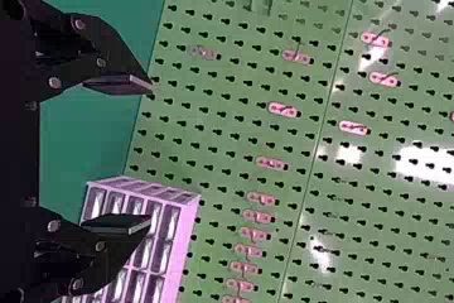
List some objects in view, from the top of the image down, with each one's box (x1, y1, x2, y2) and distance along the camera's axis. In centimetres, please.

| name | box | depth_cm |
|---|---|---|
| pink pegboard hook | [361, 29, 390, 48] | 74.3 |
| pink pegboard hook | [192, 45, 218, 61] | 73.8 |
| pink pegboard hook | [282, 50, 313, 64] | 74.2 |
| pink pegboard hook | [370, 72, 400, 87] | 74.6 |
| pink pegboard hook | [269, 102, 300, 119] | 74.3 |
| pink pegboard hook | [339, 121, 370, 136] | 75.0 |
| pink pegboard hook | [256, 157, 289, 172] | 75.5 |
| pink pegboard hook | [246, 192, 276, 207] | 75.0 |
| pink pegboard hook | [242, 210, 272, 225] | 75.0 |
| pink pegboard hook | [240, 227, 270, 244] | 75.2 |
| pink pegboard hook | [235, 244, 264, 261] | 75.7 |
| pink pegboard hook | [231, 261, 260, 278] | 75.4 |
| pink pegboard hook | [226, 279, 255, 297] | 75.6 |

